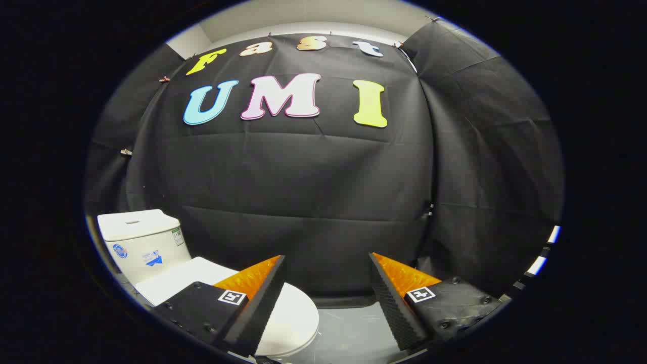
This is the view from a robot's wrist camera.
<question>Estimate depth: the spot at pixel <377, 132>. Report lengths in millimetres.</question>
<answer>Estimated at 700 millimetres.</answer>
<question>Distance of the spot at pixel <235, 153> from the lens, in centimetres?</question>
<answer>The camera is 63.0 centimetres from the spot at pixel <235, 153>.</answer>
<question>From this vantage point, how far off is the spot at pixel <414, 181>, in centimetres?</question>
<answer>72.0 centimetres.</answer>
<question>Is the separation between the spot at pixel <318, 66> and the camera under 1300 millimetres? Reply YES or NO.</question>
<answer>YES.</answer>
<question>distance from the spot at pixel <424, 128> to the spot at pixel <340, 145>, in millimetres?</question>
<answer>Around 487 millimetres.</answer>
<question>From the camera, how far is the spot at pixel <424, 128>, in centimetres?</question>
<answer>Somewhere near 71.7 centimetres.</answer>
